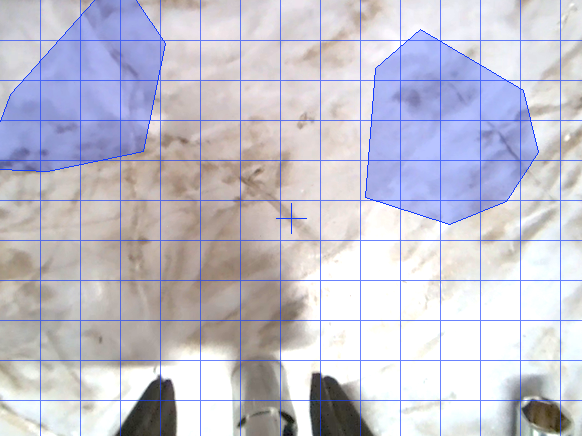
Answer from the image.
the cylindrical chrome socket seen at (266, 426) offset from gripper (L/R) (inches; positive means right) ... 0.2
